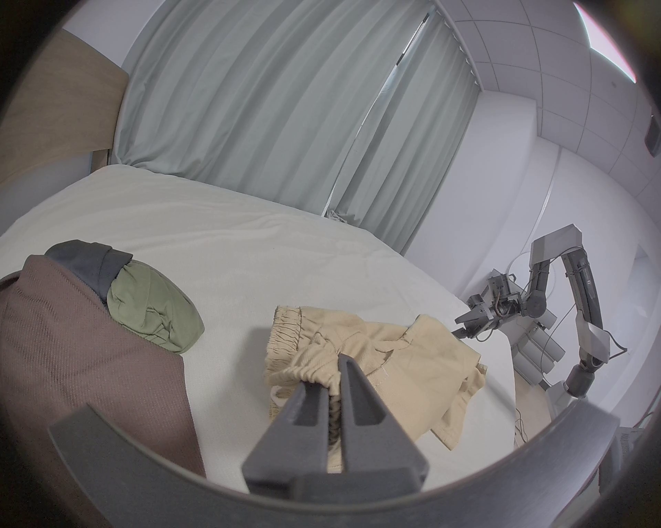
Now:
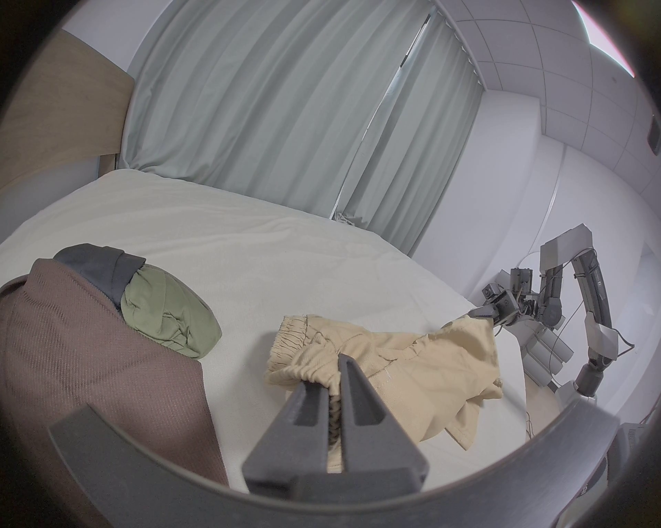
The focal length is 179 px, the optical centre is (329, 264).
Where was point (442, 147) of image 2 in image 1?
[437, 146]
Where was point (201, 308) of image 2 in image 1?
[184, 303]
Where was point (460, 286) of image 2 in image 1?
[452, 285]
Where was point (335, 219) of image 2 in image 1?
[327, 216]
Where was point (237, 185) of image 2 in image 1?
[228, 181]
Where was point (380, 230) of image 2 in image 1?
[373, 228]
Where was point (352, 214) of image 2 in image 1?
[344, 212]
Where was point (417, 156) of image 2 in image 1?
[411, 155]
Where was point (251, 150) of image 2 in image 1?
[243, 146]
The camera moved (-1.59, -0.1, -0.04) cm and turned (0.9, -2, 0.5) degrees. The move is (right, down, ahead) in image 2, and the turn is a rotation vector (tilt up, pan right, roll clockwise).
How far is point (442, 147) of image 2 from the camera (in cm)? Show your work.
Match in image 1: (437, 146)
Lens distortion: too large to triangulate
Estimated depth: about 146.9 cm
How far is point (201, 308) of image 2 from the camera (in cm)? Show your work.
Match in image 1: (184, 303)
Lens distortion: too large to triangulate
Estimated depth: about 18.8 cm
